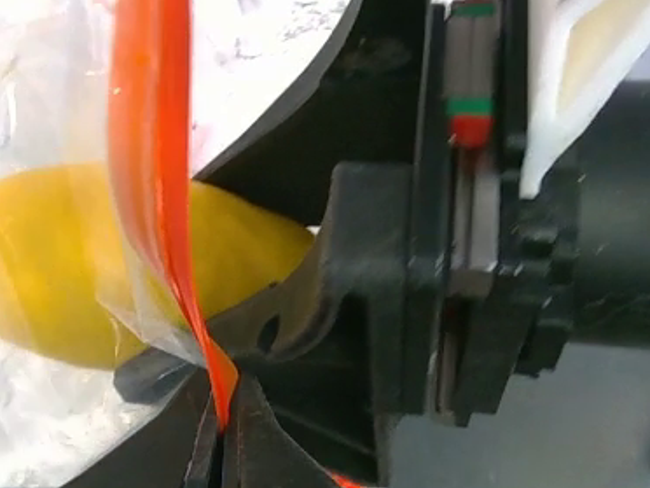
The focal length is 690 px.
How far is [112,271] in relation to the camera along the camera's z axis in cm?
15.8

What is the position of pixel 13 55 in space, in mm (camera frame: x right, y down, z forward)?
(-144, -87, 308)

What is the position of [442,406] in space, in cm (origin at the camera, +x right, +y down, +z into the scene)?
(2.7, 3.8, 15.9)

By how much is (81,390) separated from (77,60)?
16.3 cm

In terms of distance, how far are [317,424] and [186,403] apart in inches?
2.33

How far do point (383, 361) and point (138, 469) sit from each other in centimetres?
4.6

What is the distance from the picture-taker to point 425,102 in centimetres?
11.3

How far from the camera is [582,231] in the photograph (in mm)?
129

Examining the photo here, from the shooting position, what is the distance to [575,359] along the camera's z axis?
0.656 metres

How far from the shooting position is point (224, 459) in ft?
0.300

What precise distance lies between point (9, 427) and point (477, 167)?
280 millimetres

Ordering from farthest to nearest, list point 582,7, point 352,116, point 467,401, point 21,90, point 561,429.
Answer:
point 561,429 → point 21,90 → point 352,116 → point 467,401 → point 582,7

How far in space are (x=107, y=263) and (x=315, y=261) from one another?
6.3 cm

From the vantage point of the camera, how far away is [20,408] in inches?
12.22

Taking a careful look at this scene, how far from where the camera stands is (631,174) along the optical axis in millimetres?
129

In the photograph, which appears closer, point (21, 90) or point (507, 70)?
point (507, 70)

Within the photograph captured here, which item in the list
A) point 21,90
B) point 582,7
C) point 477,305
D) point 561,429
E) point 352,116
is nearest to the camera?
point 582,7

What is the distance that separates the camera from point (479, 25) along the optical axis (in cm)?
12.2

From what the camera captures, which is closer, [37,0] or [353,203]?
[353,203]

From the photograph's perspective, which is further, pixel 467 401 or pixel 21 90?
pixel 21 90

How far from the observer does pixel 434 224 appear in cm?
10.2

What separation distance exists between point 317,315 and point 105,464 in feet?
0.132

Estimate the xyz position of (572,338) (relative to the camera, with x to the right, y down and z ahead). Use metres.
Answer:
(0.050, 0.020, 0.145)
